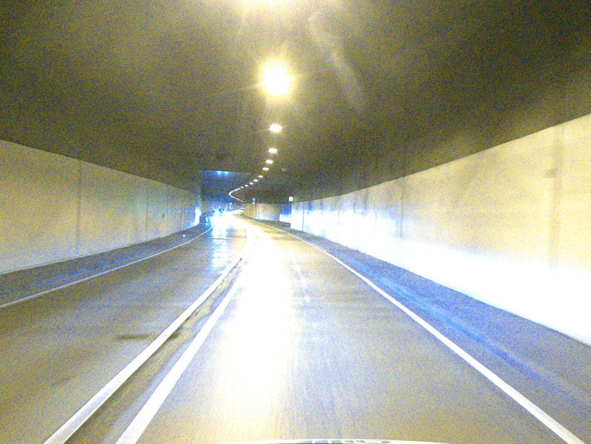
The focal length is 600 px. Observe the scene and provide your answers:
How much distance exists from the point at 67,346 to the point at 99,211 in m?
12.9

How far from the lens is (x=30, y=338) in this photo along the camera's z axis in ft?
25.6

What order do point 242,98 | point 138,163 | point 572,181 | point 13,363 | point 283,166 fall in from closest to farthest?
point 13,363
point 572,181
point 242,98
point 138,163
point 283,166

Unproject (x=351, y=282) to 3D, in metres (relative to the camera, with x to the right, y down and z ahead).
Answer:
(1.35, 1.37, 14.24)

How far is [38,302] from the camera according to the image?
10.9 metres

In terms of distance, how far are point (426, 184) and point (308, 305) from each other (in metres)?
6.29

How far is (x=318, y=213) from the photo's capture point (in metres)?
44.2

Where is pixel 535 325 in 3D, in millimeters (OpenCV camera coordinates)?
(3137, 1295, 7734)

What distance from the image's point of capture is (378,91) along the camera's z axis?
16.9 m

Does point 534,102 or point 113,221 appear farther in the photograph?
point 113,221

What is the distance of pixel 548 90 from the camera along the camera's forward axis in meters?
8.34

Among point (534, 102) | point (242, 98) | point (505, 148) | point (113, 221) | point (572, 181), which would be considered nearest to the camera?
point (572, 181)

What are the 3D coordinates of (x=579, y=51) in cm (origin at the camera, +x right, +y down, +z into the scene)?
(358, -204, 741)

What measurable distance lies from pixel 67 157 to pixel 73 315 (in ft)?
26.2

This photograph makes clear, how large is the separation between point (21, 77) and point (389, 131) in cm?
1175

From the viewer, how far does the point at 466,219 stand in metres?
11.9

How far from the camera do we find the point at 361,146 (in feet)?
88.6

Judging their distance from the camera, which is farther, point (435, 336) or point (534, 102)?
point (534, 102)

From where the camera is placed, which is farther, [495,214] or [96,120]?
[96,120]

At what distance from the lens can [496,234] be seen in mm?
10285

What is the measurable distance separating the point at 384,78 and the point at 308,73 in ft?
7.29

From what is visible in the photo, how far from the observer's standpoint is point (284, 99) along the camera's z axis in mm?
18253

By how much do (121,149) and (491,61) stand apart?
49.4ft
